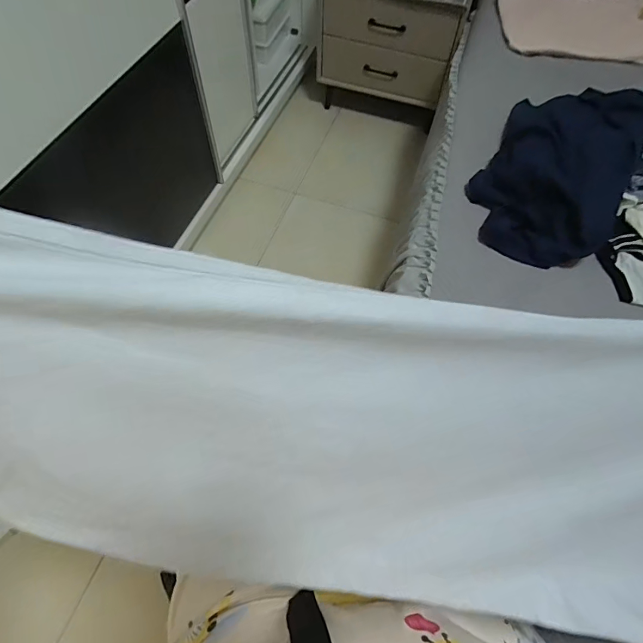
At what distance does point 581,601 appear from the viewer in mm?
307

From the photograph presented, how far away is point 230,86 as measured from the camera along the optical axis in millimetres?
1287

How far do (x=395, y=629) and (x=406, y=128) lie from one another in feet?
5.08

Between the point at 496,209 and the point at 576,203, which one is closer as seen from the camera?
the point at 576,203

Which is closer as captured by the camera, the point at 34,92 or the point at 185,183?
the point at 34,92

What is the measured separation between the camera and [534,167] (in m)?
0.70

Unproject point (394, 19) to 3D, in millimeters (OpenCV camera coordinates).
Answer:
(234, -962, 1324)

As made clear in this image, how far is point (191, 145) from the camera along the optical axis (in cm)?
112.6

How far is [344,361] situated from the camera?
10.68 inches

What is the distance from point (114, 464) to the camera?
28.4 centimetres

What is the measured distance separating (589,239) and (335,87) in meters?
1.19

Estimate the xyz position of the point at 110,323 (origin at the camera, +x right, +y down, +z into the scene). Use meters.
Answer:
(-0.121, 0.001, 0.246)

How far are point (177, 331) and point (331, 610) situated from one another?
0.28 metres

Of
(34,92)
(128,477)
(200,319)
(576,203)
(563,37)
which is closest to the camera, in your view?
(200,319)

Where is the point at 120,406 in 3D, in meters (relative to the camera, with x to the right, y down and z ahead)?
(-0.126, 0.054, 0.269)

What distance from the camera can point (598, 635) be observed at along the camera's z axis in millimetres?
299

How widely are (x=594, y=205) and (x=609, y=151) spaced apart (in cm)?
8.6

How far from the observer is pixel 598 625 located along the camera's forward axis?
30.0 cm

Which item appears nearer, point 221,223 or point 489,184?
point 489,184

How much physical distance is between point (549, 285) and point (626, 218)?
19.0 centimetres

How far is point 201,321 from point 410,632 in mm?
299

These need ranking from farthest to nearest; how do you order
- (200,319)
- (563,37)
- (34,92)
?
(563,37) > (34,92) > (200,319)

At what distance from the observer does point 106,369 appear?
0.26 m
